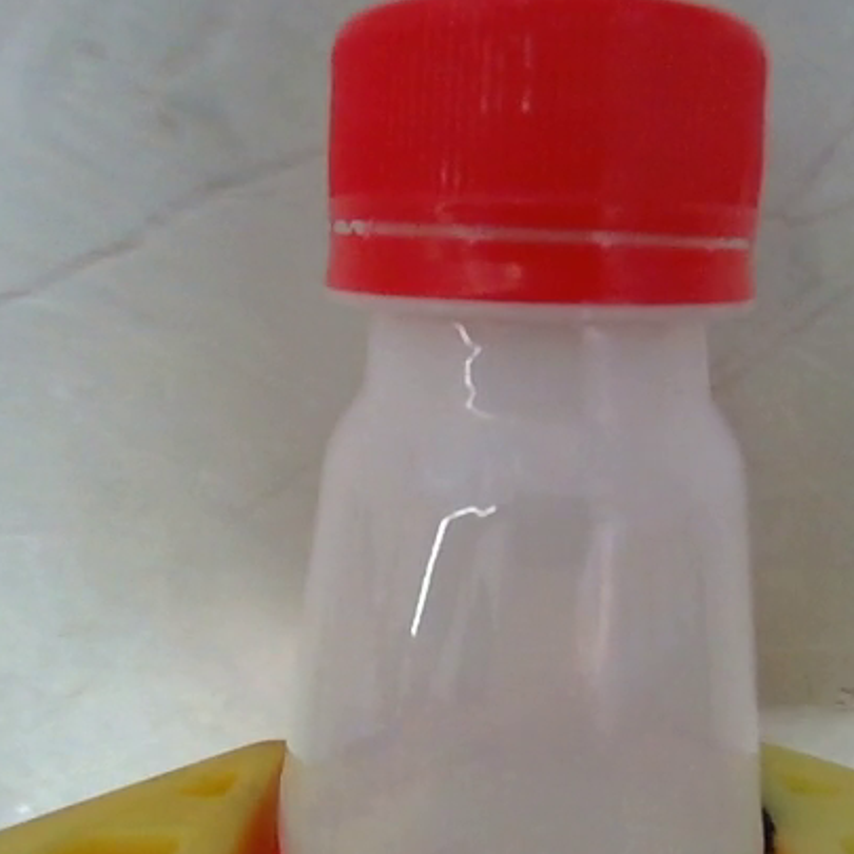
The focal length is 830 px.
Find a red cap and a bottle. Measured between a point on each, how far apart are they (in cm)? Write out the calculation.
Red cap: pixel (542, 146), depth ≈ 6.0 cm
Bottle: pixel (519, 785), depth ≈ 6.3 cm
Gap in the image plane ≈ 4.7 cm
Depth gap = 6.3 - 6.0 = 0.3 cm
Total distance = √(gap in the image plane² + depth gap²) = √(4.7² + 0.3²) = 4.7 cm
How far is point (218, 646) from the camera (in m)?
0.115
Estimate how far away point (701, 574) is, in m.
0.067
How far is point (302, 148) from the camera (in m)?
0.086
